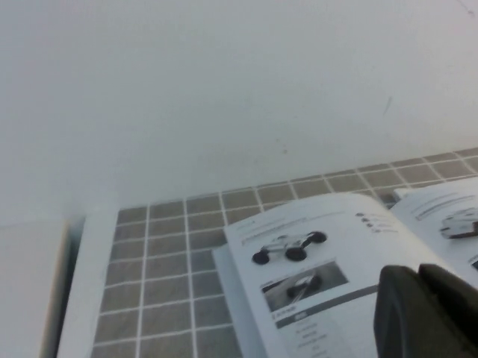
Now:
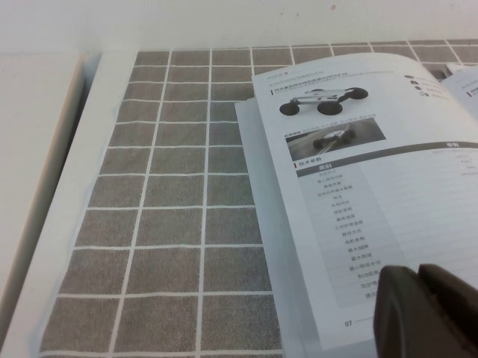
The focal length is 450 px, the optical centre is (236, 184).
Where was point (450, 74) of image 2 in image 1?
[399, 199]
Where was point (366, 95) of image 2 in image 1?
[325, 237]
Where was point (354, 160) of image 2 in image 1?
[324, 307]
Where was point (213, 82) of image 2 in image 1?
[190, 231]
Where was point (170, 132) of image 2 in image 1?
[156, 289]
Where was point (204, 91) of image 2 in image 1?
[182, 242]
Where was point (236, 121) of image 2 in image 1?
[215, 269]
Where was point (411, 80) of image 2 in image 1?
[363, 218]
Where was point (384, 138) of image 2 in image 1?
[347, 281]
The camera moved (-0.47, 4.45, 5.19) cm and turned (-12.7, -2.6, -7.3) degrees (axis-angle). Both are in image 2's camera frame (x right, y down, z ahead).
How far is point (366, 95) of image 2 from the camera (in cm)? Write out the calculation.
Match in image 1: (325, 237)
Lens distortion: small
Corrected for the turn = (325, 237) rotated by (12.7, 2.6, 7.3) degrees = (345, 149)
Parallax in y = 149 − 95 = 54 px
Pixels from centre = 149 − 184 = -35 px
Depth = (focal length × move down − pixels from centre × move ahead) / parallax = (450 × 4.45 − (-35) × 5.19) / 54 = (2002.5 − (-181.65)) / 54 = 2184.15 / 54 = 40.4 cm
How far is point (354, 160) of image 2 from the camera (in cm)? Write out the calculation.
Match in image 1: (324, 307)
Lens distortion: small
Corrected for the turn = (324, 307) rotated by (12.7, 2.6, 7.3) degrees = (332, 216)
Parallax in y = 216 − 160 = 56 px
Pixels from centre = 216 − 184 = 32 px
Depth = (focal length × move down − pixels from centre × move ahead) / parallax = (450 × 4.45 − 32 × 5.19) / 56 = (2002.5 − 166.08) / 56 = 1836.42 / 56 = 32.8 cm
